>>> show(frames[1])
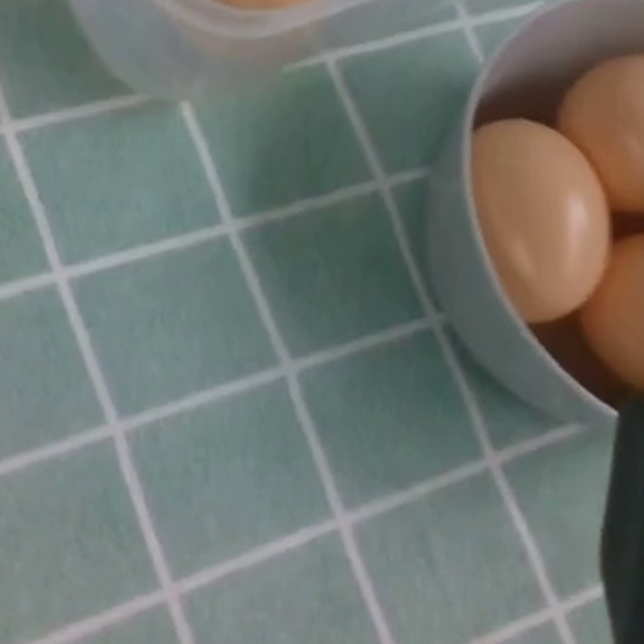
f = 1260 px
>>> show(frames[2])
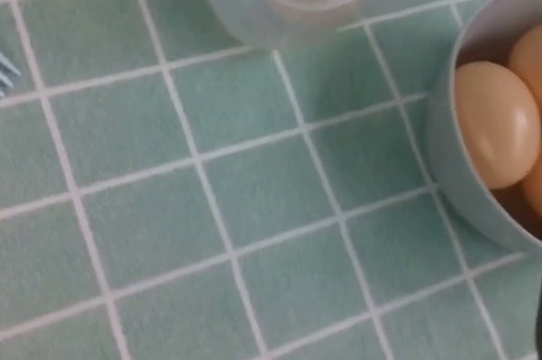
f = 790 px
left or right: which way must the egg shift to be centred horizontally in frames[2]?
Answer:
left
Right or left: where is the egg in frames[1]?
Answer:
right
